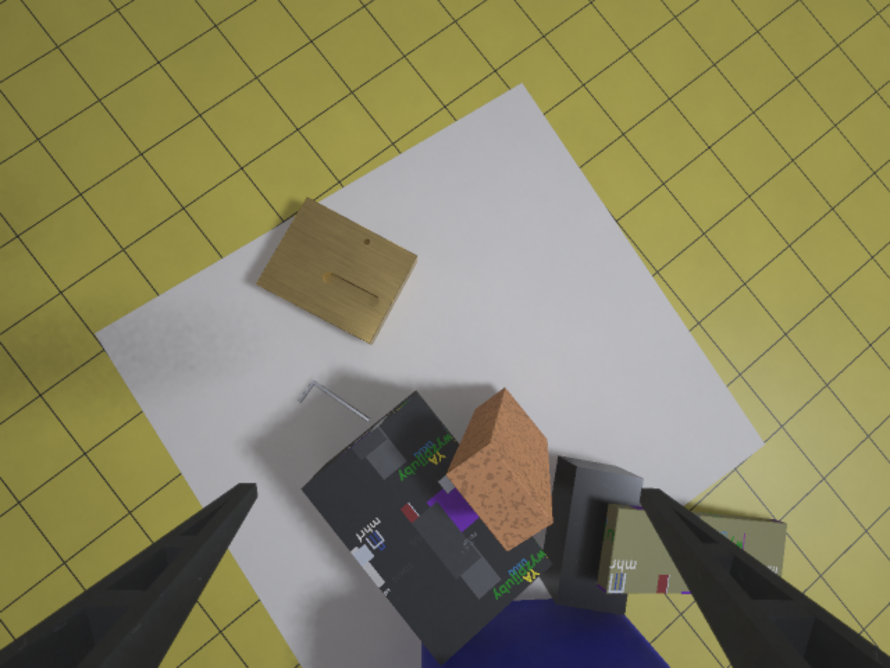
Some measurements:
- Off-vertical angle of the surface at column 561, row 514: 0 degrees
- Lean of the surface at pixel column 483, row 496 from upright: 69 degrees
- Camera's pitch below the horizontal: 84 degrees
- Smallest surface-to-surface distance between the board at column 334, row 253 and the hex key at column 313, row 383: 4 cm
